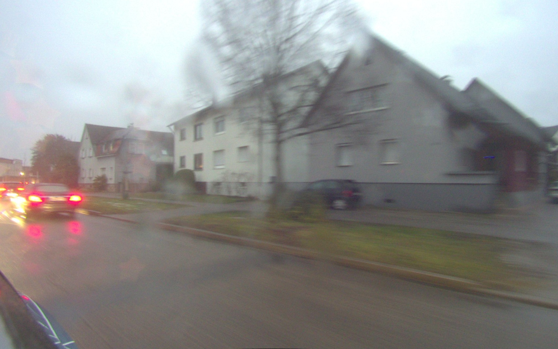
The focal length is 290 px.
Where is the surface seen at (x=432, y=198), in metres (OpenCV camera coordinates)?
(7.02, 1.08, 12.93)

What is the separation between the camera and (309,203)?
8.95 m

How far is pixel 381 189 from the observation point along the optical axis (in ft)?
47.2

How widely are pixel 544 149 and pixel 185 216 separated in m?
22.7

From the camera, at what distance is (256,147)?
792 inches

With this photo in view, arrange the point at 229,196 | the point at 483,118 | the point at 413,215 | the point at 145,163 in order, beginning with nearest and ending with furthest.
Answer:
the point at 413,215, the point at 483,118, the point at 229,196, the point at 145,163

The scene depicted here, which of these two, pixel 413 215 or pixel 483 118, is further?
pixel 483 118

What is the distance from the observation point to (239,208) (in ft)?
47.6

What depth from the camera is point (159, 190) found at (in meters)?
29.1

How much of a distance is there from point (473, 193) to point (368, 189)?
4461 mm

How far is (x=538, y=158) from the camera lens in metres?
21.3

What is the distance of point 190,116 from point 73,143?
205ft

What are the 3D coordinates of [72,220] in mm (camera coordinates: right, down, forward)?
(-7926, 1792, 11365)

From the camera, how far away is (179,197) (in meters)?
23.4

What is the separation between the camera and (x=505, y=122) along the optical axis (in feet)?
44.0

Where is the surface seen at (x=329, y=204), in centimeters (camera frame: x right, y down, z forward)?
(173, 95, 909)

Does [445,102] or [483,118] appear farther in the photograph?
[483,118]

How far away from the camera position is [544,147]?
1845 centimetres

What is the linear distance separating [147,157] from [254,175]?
24.2 meters

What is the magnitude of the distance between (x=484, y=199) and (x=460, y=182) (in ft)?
3.41

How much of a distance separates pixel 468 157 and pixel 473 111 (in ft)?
7.71

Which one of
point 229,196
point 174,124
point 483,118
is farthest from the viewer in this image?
point 174,124
